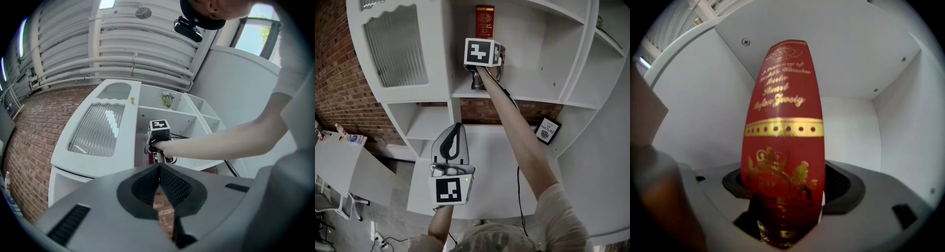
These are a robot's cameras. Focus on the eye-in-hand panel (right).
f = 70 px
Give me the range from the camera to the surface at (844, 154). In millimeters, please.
About 152 millimeters.
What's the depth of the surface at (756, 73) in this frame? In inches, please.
About 5.1 inches.
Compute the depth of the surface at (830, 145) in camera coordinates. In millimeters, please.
About 165 millimeters.
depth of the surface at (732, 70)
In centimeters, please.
About 8.9 centimeters.
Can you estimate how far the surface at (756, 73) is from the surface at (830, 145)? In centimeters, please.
About 23.5 centimeters.
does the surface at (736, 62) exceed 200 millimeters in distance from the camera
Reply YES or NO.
NO.
